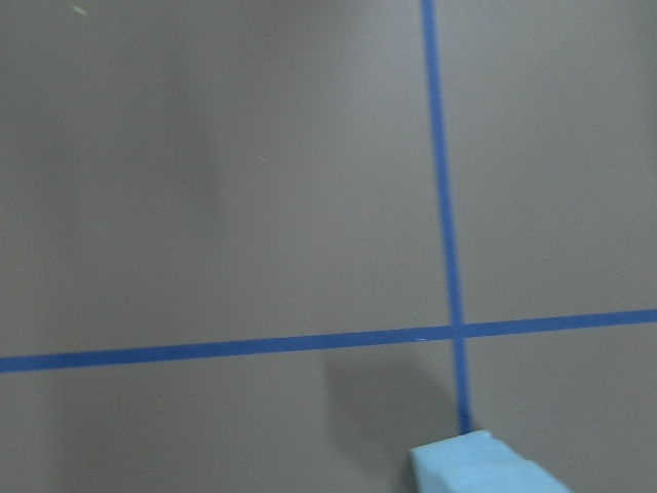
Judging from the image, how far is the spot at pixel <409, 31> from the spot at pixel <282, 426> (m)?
Around 0.324 metres.
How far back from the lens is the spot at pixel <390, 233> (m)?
0.374 metres, roughly.
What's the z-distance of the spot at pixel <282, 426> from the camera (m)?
Its depth is about 0.358 metres.
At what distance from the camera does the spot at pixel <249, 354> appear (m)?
Roughly 0.357 metres from the viewpoint.
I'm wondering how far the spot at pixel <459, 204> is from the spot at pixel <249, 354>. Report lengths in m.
The distance is about 0.202 metres.
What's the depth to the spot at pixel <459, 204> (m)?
It's 0.383 metres away.
